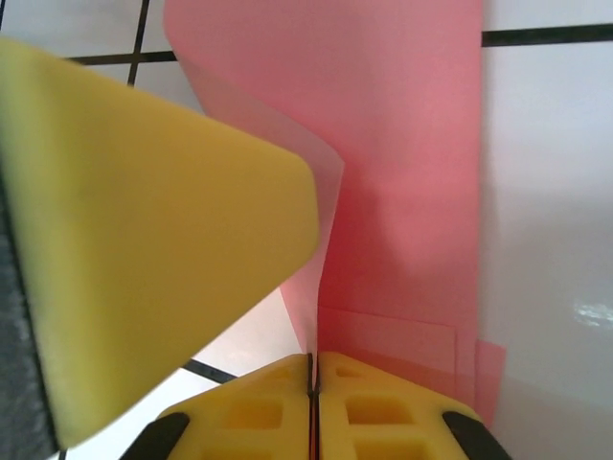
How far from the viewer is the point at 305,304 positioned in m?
0.10

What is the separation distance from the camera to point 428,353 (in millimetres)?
89

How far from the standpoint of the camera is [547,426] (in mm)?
78

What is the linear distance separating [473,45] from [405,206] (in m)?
0.04

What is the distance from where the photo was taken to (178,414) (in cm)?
6.4

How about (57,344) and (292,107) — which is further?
(292,107)

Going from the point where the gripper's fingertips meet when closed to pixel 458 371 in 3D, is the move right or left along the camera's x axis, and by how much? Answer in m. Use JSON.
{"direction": "right", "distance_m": 0.033}

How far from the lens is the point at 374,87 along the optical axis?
0.10 m

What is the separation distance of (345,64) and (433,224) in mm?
50

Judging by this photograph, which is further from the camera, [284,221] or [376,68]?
[376,68]

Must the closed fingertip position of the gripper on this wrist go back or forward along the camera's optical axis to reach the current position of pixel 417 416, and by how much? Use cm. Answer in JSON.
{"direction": "back", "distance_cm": 3.1}

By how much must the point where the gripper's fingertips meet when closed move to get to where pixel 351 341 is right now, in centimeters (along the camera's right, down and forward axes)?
(1.0, -0.7, 0.5)

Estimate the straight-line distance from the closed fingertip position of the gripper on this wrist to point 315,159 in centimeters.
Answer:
5.7

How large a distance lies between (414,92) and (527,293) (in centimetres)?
5.4

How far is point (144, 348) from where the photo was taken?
0.04 metres

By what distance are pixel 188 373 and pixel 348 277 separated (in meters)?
0.06

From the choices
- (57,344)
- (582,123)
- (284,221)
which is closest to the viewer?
(57,344)

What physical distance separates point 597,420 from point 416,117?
2.97 inches

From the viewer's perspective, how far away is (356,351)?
0.10 metres

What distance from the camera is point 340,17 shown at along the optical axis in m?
0.10

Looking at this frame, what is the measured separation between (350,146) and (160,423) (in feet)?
0.25

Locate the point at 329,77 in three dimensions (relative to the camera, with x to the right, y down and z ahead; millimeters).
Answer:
(7, -44, 105)

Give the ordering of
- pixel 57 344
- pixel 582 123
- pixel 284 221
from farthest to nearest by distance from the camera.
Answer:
pixel 582 123 > pixel 284 221 > pixel 57 344

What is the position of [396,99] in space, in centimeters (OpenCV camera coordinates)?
(2.3, -3.4, 9.6)

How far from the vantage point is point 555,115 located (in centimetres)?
8.2

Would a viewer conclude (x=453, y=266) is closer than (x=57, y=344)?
No

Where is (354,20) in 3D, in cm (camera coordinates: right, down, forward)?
(1.3, -5.8, 10.2)
